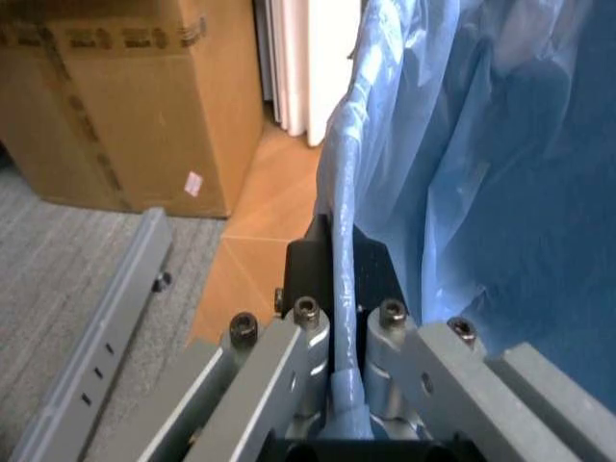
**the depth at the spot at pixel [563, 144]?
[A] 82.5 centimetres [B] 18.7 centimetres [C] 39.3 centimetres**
B

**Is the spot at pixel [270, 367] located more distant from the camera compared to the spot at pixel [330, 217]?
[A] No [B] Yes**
A

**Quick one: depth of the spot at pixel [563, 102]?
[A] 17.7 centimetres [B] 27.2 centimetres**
A

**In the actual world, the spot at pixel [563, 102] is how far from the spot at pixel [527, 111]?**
1.7 centimetres

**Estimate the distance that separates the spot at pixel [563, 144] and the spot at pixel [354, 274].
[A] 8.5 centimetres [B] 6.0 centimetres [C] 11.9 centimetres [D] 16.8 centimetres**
D

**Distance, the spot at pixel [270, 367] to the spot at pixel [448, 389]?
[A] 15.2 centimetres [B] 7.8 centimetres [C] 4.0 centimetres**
C

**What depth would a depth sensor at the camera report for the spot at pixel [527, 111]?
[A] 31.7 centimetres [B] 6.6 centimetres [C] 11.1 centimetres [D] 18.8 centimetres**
D

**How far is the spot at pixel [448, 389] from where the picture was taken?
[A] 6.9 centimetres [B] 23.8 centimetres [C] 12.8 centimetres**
A

